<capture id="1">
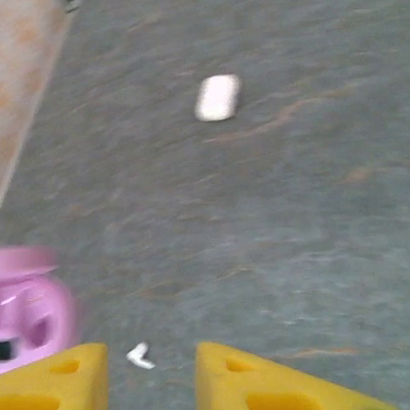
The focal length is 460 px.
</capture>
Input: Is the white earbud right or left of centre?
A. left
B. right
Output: A
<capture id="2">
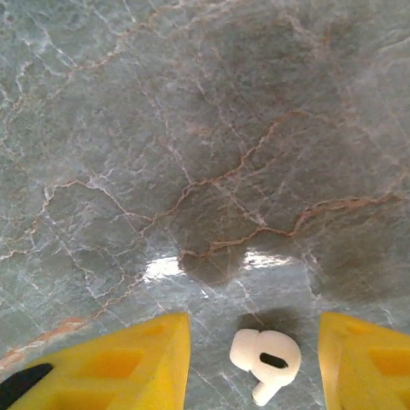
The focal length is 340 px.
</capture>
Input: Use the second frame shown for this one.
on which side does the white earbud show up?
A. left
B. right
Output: B
